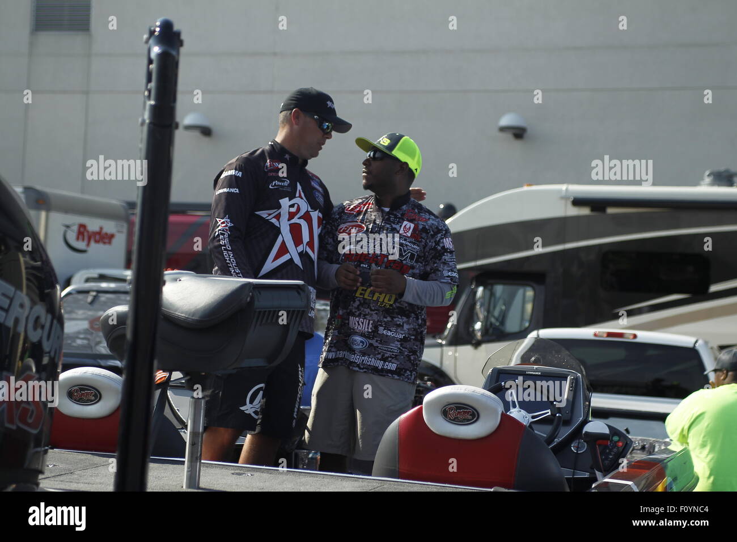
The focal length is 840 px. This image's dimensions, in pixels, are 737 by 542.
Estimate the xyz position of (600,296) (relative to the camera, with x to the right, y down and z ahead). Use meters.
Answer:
(2.57, 0.28, 9.34)

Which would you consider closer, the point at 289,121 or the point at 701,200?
the point at 289,121

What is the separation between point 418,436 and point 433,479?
123 millimetres

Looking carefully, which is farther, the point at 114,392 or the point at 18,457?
the point at 114,392

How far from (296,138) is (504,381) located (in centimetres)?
147

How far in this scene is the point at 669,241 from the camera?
9.21 m

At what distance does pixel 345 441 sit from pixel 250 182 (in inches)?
47.1

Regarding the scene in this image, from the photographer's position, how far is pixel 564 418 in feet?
12.2

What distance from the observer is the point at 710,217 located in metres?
9.14

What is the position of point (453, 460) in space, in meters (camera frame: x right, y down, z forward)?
(0.23, 0.51, 2.29)

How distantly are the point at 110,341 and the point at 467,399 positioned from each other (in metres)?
0.94

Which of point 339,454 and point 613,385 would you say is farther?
point 613,385

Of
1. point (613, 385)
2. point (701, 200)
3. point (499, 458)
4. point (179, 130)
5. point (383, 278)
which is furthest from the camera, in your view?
point (179, 130)

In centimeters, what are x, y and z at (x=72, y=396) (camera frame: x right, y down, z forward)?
(-88, 37, 252)

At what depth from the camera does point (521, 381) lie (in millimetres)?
3910

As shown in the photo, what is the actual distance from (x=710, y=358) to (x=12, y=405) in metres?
6.33

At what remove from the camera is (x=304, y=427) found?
14.7 feet

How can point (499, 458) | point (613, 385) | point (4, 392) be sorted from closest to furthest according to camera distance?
point (4, 392)
point (499, 458)
point (613, 385)

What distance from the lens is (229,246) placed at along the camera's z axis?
10.7 ft

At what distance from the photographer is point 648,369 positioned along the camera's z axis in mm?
7090

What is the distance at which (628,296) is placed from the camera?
30.5 ft

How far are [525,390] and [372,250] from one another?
3.20ft

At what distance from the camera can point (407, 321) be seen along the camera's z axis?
3.72 metres
